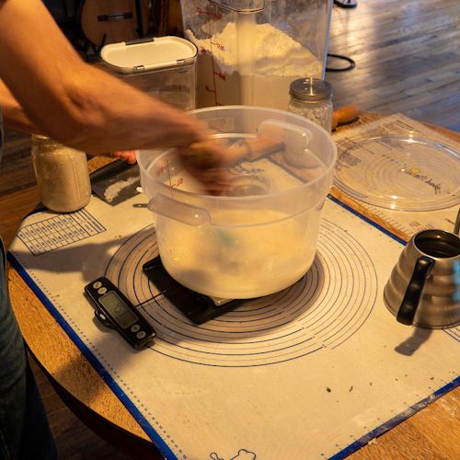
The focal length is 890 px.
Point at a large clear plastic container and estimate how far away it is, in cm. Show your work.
Location: (248, 209)
Edges: (177, 279), (316, 124)
Span in the image = sqrt((316 - 177)**2 + (279 - 124)**2) = 208 px
Real span ~ 31.3 cm
Distance = focal length * real span / span in the image = 890 * 31.3 / 208 = 133.9 cm
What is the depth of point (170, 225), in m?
1.353
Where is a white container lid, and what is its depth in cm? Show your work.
Location: (149, 54)
Edges: (101, 57), (197, 51)
Span in the image = sqrt((197 - 101)**2 + (57 - 51)**2) = 96 px
Real span ~ 19.7 cm
Distance = focal length * real span / span in the image = 890 * 19.7 / 96 = 182.6 cm
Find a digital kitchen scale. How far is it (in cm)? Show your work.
Location: (187, 296)
Edges: (143, 270), (223, 314)
Span in the image = sqrt((223 - 143)**2 + (314 - 270)**2) = 91 px
Real span ~ 14.1 cm
Distance = focal length * real span / span in the image = 890 * 14.1 / 91 = 137.9 cm
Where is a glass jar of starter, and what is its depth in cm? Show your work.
Location: (61, 175)
Edges: (41, 136), (76, 210)
Span in the image = sqrt((76 - 41)**2 + (210 - 136)**2) = 82 px
Real span ~ 14.3 cm
Distance = focal length * real span / span in the image = 890 * 14.3 / 82 = 155.2 cm
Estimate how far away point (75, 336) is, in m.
1.340
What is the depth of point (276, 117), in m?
1.508
